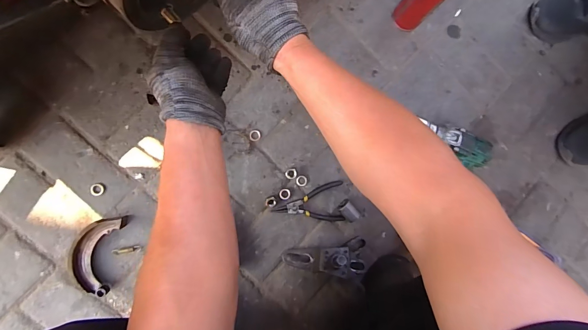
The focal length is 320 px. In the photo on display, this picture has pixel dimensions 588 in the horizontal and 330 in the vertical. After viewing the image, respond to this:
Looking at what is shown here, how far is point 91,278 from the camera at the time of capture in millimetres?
559

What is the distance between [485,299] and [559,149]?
27.11 inches

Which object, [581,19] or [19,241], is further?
[581,19]

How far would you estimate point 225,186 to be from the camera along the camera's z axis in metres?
0.346

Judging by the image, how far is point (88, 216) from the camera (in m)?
0.580

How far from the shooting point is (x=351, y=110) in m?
0.297

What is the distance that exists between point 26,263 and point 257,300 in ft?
1.342

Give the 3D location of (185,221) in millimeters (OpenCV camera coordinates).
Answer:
(-103, 53, 304)

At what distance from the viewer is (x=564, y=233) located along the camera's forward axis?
2.385 feet

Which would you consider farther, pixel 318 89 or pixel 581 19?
pixel 581 19

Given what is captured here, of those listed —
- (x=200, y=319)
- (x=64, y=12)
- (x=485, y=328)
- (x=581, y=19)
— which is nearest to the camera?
(x=485, y=328)

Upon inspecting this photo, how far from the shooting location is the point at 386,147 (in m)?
0.284

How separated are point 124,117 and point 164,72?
33.3cm

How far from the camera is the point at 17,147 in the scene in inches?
22.00

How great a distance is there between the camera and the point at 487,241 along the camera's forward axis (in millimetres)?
242

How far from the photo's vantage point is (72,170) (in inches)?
22.62

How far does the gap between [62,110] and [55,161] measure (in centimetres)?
9.0

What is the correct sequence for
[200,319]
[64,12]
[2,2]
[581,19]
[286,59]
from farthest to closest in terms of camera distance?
1. [581,19]
2. [64,12]
3. [2,2]
4. [286,59]
5. [200,319]

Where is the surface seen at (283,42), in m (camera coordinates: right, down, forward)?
(-0.010, -0.118, 0.309)

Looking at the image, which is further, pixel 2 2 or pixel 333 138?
pixel 2 2

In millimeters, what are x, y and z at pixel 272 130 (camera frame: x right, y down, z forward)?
(-43, -68, 636)

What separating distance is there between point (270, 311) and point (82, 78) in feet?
1.833

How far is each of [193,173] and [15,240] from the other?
464mm
